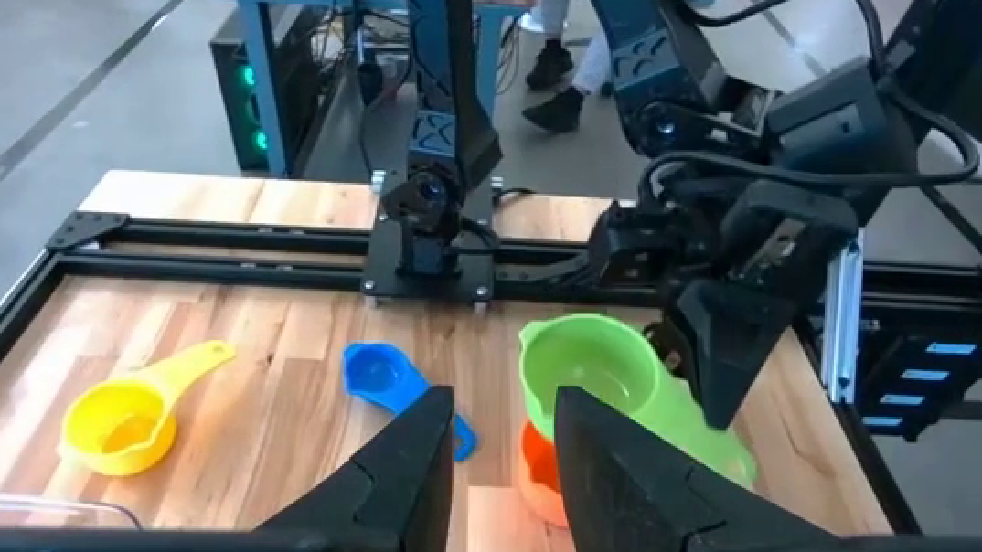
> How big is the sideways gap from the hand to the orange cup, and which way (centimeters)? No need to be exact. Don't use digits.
Four centimetres to the right.
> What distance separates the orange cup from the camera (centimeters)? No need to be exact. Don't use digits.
Forty-one centimetres.
